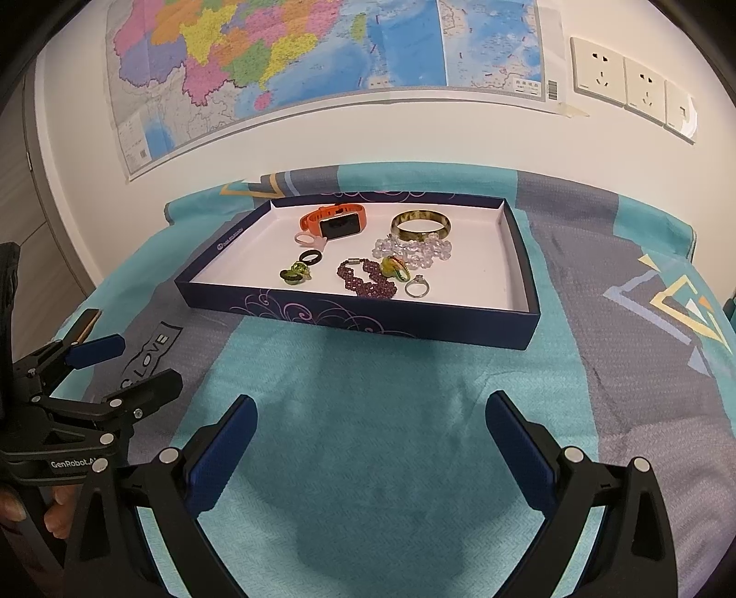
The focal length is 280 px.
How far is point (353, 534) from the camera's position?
0.099 m

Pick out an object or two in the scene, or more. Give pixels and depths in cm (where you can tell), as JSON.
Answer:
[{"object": "silver ring", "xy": [417, 289]}, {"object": "shallow dark blue box", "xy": [349, 317], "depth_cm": 18.1}, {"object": "orange watch", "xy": [335, 221], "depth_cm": 27.2}, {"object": "mottled green bangle", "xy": [421, 224]}, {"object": "map", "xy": [321, 60]}, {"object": "purple beaded bracelet", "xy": [368, 278]}]

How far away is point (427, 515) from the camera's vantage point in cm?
10.2

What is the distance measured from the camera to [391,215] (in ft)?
0.994

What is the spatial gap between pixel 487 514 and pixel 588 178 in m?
0.426

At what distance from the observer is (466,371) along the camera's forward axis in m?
0.155

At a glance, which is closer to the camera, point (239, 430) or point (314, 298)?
point (239, 430)

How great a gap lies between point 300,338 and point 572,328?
7.70 inches

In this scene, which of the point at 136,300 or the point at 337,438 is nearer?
the point at 337,438

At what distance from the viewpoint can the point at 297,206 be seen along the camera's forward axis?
1.106ft

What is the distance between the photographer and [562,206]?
0.987ft

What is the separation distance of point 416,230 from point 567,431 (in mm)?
232

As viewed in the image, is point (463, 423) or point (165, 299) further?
point (165, 299)

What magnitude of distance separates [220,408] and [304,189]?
1.164 feet

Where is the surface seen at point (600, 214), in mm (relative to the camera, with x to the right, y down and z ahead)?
(331, -150, 283)

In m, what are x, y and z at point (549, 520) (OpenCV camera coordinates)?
(0.041, 0.045, 0.041)

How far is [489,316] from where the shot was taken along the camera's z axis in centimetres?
14.8

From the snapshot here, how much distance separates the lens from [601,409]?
0.117 meters
